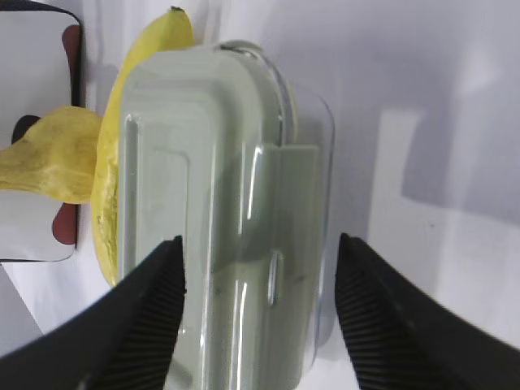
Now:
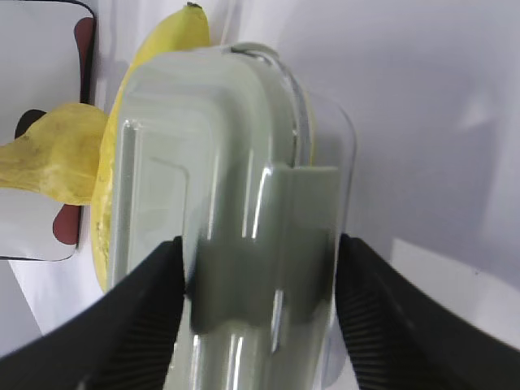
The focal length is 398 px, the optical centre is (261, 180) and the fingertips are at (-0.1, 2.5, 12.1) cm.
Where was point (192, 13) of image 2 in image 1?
[176, 16]
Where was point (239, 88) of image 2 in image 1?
[231, 81]
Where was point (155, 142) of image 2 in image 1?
[156, 133]
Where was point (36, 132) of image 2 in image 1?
[35, 135]
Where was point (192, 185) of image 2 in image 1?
[192, 168]
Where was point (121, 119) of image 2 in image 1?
[123, 114]
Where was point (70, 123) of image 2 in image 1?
[66, 126]
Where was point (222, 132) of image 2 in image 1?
[217, 119]
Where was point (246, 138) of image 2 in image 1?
[239, 123]
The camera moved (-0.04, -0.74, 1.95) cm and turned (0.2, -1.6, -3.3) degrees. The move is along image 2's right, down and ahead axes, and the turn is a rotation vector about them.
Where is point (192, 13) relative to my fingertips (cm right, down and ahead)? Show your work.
In image 1: (176, 16)
Lens distortion: small
Corrected for the turn = (176, 16) rotated by (-0.2, 1.6, 3.3) degrees = (197, 14)
Parallax in x = 197 − 192 = 5 px, too small to triangulate
Depth ≈ 19.8 cm
Right of the camera = (x − centre x) × depth / focal length = (192 − 261) × 19.8 / 398 = -3.4 cm
Down from the camera = (y − centre y) × depth / focal length = (13 − 180) × 19.8 / 398 = -8.3 cm
Offset = (right, down, depth) − fingertips = (-3.4, -8.3, 19.8) − (-0.1, 2.5, 12.1) = (-3.3, -10.8, 7.7) cm
Would closing now pinch that exact spot? no
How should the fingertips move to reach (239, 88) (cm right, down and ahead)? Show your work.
In image 1: (231, 81)
Lens distortion: small
Corrected for the turn = (231, 81) rotated by (-0.2, 1.6, 3.3) degrees = (248, 81)
Parallax in x = 248 − 239 = 9 px, too small to triangulate
Depth ≈ 10.8 cm
Right of the camera = (x − centre x) × depth / focal length = (239 − 261) × 10.8 / 398 = -0.6 cm
Down from the camera = (y − centre y) × depth / focal length = (88 − 180) × 10.8 / 398 = -2.5 cm
Offset = (right, down, depth) − fingertips = (-0.6, -2.5, 10.8) − (-0.1, 2.5, 12.1) = (-0.5, -5.0, -1.3) cm
Would closing now pinch that exact spot? no
